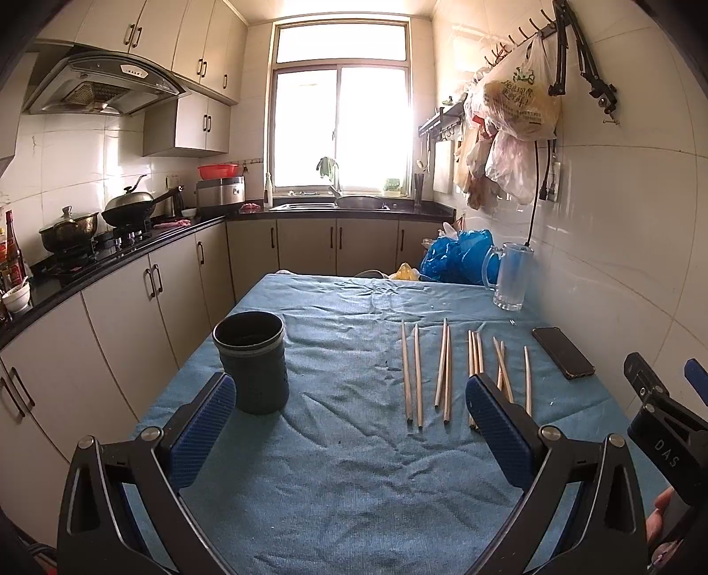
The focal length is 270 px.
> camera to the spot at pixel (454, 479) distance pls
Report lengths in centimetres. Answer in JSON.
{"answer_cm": 21.5}
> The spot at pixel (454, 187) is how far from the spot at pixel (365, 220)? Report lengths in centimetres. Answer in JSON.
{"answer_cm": 60.8}
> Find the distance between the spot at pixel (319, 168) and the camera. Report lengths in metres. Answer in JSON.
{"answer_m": 1.768}
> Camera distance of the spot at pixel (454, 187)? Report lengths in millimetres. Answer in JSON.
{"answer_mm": 1514}
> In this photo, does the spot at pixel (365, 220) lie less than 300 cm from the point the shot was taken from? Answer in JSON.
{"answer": true}
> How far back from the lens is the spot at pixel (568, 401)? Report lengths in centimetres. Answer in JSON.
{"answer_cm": 29.3}
